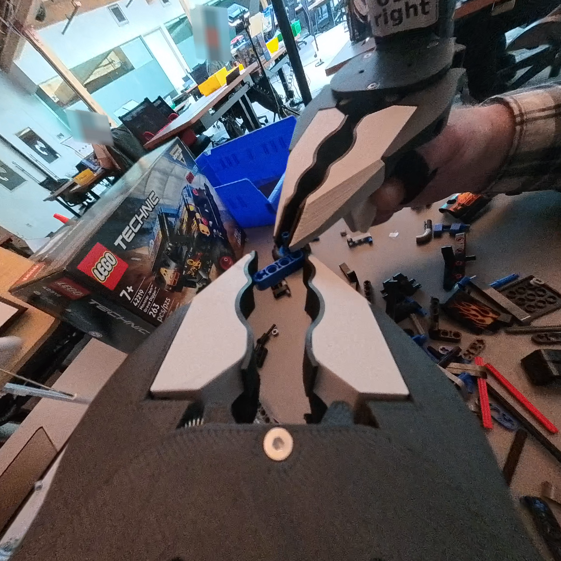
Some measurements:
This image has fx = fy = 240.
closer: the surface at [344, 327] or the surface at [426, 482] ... the surface at [426, 482]
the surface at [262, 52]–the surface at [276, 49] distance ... 49.7 centimetres
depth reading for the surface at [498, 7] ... 94.7 centimetres
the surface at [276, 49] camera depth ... 278.8 centimetres
